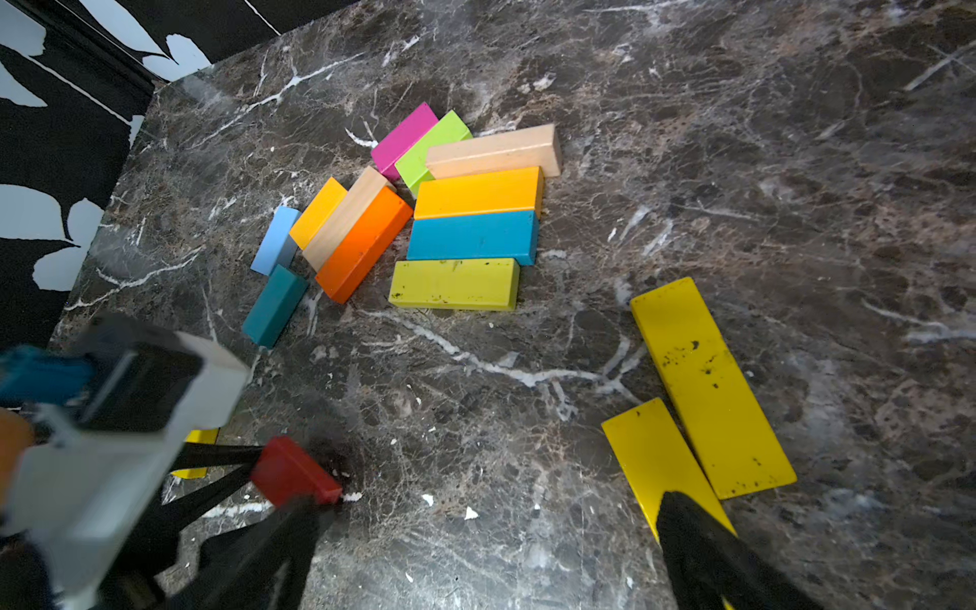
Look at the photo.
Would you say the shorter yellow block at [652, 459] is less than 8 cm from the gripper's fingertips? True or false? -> False.
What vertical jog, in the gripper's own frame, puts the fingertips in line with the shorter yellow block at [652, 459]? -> Down: 3.7 cm.
